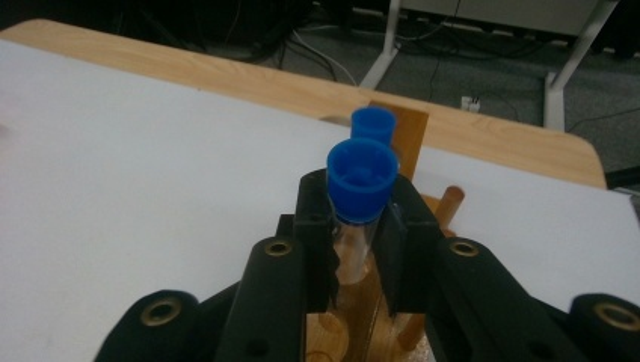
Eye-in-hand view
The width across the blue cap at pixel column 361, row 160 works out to 1.5 centimetres.
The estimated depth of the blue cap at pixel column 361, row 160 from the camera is 8.4 centimetres.
